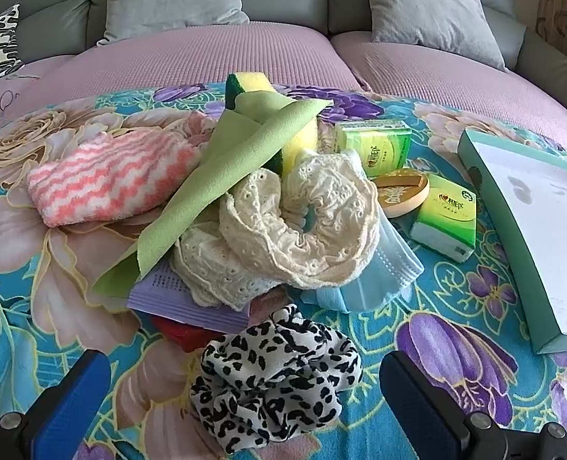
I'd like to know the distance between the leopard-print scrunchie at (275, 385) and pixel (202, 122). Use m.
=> 0.221
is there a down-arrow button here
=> no
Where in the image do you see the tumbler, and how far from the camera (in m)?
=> tumbler not visible
